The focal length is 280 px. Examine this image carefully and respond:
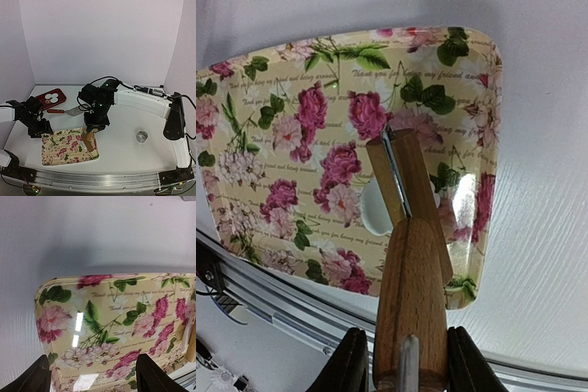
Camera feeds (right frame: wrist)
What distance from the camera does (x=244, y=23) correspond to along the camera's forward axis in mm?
200

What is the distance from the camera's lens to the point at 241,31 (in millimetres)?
204

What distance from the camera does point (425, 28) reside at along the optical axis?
0.523 feet

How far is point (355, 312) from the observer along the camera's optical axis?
11.45 inches

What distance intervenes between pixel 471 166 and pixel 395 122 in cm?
6.1

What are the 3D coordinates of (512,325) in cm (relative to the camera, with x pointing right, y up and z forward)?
(11.2, -12.3, 23.0)

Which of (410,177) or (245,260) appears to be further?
(245,260)

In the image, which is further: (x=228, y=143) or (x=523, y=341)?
(x=228, y=143)

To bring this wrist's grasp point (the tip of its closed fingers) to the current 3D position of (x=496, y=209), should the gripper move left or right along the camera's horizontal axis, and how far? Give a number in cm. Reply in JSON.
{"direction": "right", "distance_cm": 6.6}

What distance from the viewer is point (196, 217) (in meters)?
0.34

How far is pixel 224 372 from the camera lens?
0.56 meters

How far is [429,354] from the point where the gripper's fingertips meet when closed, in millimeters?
14

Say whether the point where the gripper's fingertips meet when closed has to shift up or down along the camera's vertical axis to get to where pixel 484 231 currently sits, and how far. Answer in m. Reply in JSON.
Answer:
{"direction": "up", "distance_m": 0.026}

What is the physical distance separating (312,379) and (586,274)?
0.42m

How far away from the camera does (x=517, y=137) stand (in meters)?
0.17

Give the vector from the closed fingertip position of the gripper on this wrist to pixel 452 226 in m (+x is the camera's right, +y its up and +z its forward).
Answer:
(0.037, 0.028, 0.113)

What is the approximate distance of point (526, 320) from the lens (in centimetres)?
22.3

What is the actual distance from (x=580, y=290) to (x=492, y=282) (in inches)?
3.23

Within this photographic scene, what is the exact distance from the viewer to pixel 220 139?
0.849 feet

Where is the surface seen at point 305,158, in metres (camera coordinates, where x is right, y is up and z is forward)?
(-0.073, 0.031, 0.226)

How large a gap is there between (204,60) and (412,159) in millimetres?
256

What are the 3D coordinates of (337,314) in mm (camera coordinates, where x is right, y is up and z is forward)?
(-61, -130, 290)

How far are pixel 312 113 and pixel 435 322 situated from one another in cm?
17.7

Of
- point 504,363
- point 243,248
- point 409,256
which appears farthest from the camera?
point 243,248

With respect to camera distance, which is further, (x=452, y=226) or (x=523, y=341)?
(x=523, y=341)

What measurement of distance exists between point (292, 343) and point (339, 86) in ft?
1.14

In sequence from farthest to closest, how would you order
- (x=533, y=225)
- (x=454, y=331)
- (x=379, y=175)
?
(x=533, y=225), (x=379, y=175), (x=454, y=331)
